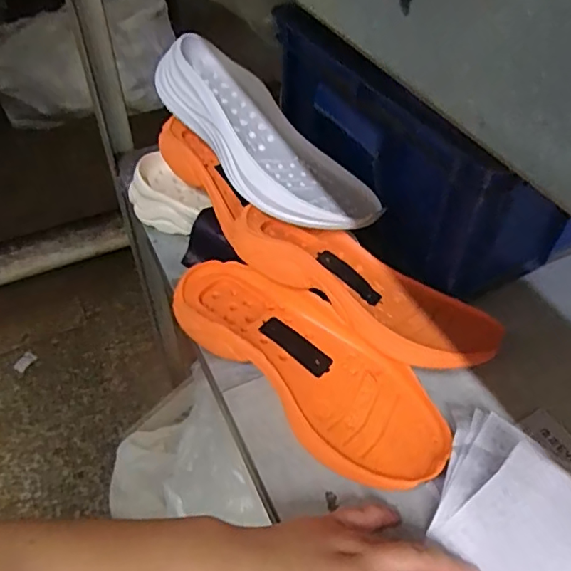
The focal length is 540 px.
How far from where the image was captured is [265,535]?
0.334 m

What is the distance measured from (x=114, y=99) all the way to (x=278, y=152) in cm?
29.7

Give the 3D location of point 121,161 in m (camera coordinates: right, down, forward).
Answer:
(-0.217, -0.164, 0.718)

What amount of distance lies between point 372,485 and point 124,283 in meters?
1.629

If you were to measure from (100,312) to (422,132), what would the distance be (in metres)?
1.605

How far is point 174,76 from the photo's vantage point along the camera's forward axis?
561 mm

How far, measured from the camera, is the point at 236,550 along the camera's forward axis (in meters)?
0.320

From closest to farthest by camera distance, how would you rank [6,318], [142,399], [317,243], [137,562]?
[137,562] < [317,243] < [142,399] < [6,318]

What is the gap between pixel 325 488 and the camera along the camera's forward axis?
1.334 ft

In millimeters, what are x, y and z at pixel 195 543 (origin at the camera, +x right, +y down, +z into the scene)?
(-53, 151, 317)

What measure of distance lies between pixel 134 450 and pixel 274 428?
2.338 ft

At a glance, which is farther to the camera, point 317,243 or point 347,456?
point 317,243

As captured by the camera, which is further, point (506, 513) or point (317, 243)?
point (317, 243)

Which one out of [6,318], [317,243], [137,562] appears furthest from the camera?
[6,318]

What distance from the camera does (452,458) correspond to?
38.6 cm

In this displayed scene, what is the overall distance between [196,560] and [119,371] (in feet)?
4.703

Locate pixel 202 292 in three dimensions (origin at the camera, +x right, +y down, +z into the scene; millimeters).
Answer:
(-78, 7, 512)

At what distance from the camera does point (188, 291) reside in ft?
1.651

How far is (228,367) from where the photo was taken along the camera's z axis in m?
0.479

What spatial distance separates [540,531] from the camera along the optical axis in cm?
32.8

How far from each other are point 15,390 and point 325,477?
1.503 metres

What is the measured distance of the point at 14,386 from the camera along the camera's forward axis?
1649 millimetres
